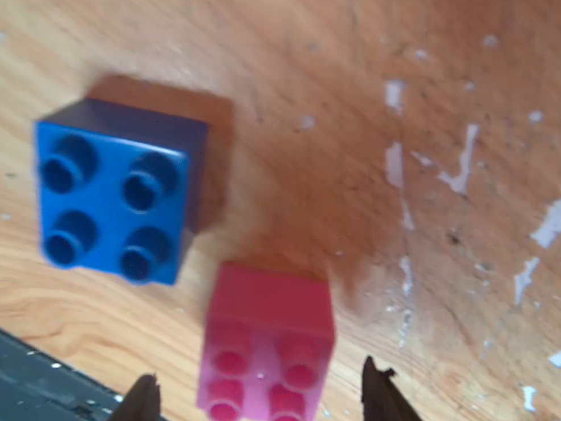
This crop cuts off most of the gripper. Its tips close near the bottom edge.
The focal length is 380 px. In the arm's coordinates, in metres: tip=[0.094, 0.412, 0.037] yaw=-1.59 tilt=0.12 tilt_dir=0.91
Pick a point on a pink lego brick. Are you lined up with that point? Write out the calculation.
Pink lego brick: pixel (271, 314)
Where the gripper would land: (265, 394)
Offset right in the picture ~ 0.001 m
Offset up in the picture ~ 0.018 m
Picture right, in the arm's axes = (cos(yaw), sin(yaw)) = (cos(-1.59), sin(-1.59)) = (-0.019, -1.000)
Picture up, in the arm's axes = (-sin(yaw), cos(yaw)) = (1.000, -0.019)
Move = offset right * picture right + offset up * picture up = 0.001 * (-0.019, -1.000) + 0.018 * (1.000, -0.019) = (0.018, -0.001) m
Goal = tip + move = (0.094, 0.412) + (0.018, -0.001) = (0.112, 0.411) m
Distance to move = sqrt(0.018**2 + (-0.001)**2) = 0.018 m
Lined up (within 0.02 m)? 0.018 < 0.02, so yes
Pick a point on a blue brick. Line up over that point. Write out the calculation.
Blue brick: pixel (119, 157)
Where the gripper would land: (265, 394)
Offset right in the picture ~ -0.030 m
Offset up in the picture ~ 0.056 m
Picture right, in the arm's axes = (cos(yaw), sin(yaw)) = (cos(-1.59), sin(-1.59)) = (-0.019, -1.000)
Picture up, in the arm's axes = (-sin(yaw), cos(yaw)) = (1.000, -0.019)
Move = offset right * picture right + offset up * picture up = -0.030 * (-0.019, -1.000) + 0.056 * (1.000, -0.019) = (0.057, 0.029) m
Goal = tip + move = (0.094, 0.412) + (0.057, 0.029) = (0.151, 0.441) m
Distance to move = sqrt(0.057**2 + 0.029**2) = 0.064 m
Lined up before moving (within 0.02 m)? 0.064 >= 0.02, so no
